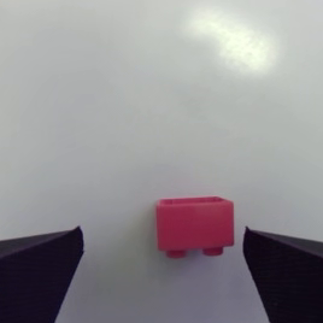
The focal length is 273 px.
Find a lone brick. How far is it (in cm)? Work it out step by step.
Position in the image: (193, 224)
Opposite edges: (155, 229), (233, 225)
Size in the image = √((233 - 155)² + (229 - 225)²) = 78 px
True size ≈ 3.2 cm
Depth = focal length · true size / size in the image = 273 · 3.2 / 78 = 11.2 cm
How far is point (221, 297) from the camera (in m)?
0.136
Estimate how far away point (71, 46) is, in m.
0.144
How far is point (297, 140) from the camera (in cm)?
14.0
